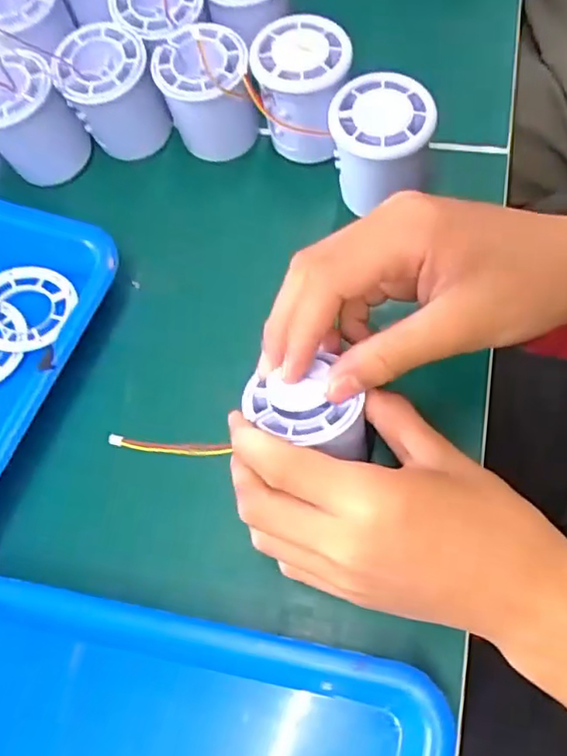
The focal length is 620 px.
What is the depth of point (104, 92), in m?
0.358
